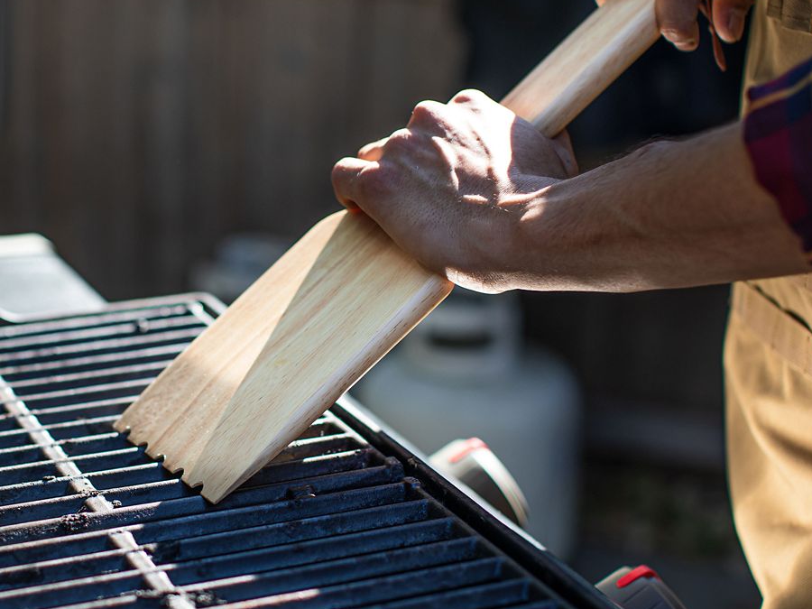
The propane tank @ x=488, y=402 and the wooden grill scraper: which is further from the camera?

The propane tank.

